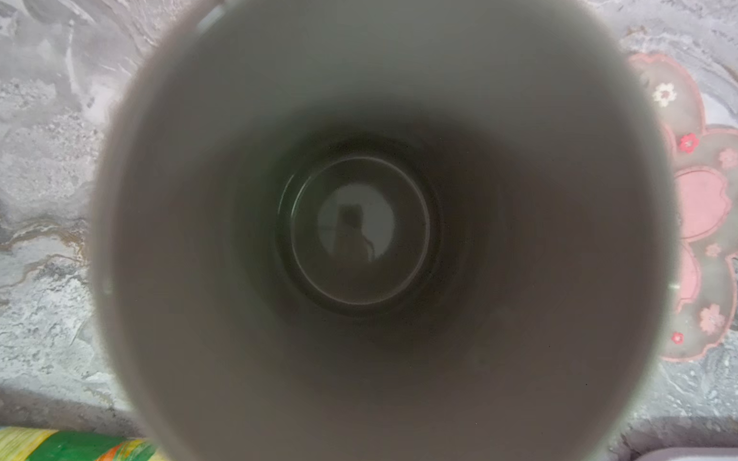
**Question:** Depth of the surface at (23, 357) from the viewer, in centimeters? Format: JSON
**Answer:** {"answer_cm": 15.5}

**Question:** Depth of the surface at (28, 349) from the viewer, in centimeters? Format: JSON
**Answer:** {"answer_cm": 15.5}

**Question:** Depth of the surface at (21, 53) from the viewer, in centimeters? Format: JSON
**Answer:** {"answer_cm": 15.1}

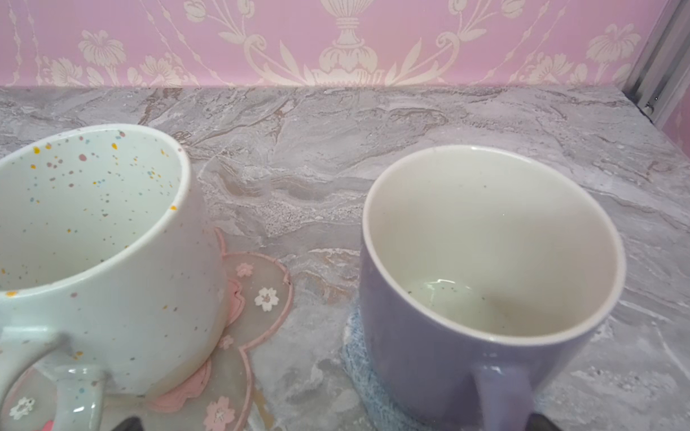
**Question:** Depth of the surface at (438, 63) from the viewer, in centimeters? Format: JSON
**Answer:** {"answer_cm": 42.8}

**Question:** Depth of the surface at (347, 1) from the viewer, in centimeters? Format: JSON
**Answer:** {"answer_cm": 38.8}

**Question:** Depth of the surface at (440, 171) from the viewer, in centimeters? Format: JSON
**Answer:** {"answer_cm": 15.9}

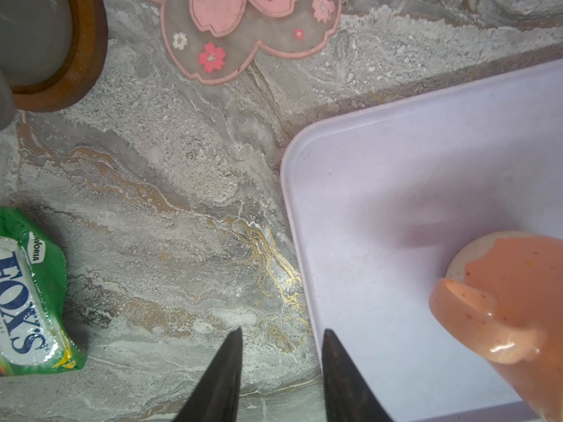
**Question:** Depth of the surface at (189, 269) from the viewer, in centimeters? Format: JSON
**Answer:** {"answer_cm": 19.4}

**Question:** Depth of the surface at (500, 358) from the viewer, in centimeters? Format: JSON
**Answer:** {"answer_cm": 10.9}

**Question:** Depth of the surface at (526, 165) from the viewer, in centimeters? Format: JSON
**Answer:** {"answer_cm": 17.3}

